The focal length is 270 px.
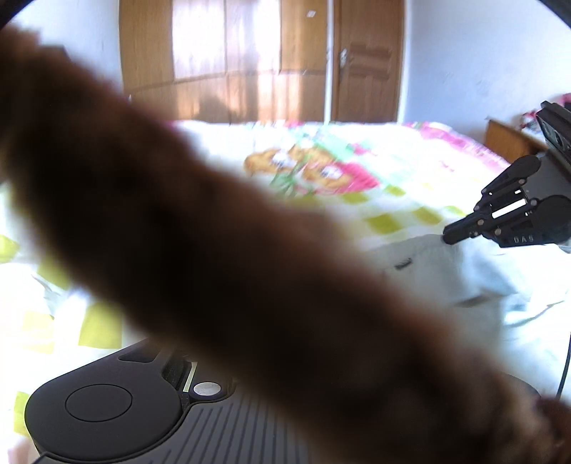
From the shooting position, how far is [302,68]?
186.4 centimetres

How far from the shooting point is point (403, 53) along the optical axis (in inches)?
93.36

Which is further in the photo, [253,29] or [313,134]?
[253,29]

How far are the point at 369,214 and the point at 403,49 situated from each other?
10.571ft

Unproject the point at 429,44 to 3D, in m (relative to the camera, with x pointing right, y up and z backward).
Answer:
(1.584, 2.244, -1.998)

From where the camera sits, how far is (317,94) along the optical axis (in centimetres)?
204.2

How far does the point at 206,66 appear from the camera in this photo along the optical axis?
1663mm

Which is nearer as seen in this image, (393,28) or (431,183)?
(431,183)

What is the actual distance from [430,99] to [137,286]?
3.246 metres

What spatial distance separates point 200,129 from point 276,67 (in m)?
1.343

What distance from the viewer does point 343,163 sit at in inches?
27.21

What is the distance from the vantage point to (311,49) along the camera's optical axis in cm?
177.4

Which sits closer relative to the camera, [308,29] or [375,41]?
[308,29]

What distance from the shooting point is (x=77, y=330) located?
229mm

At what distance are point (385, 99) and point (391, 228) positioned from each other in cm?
304.1

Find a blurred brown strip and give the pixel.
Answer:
(250, 271)

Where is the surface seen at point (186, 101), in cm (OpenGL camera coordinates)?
(-80.1, 115.9, -178.7)

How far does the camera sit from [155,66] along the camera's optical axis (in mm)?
1533
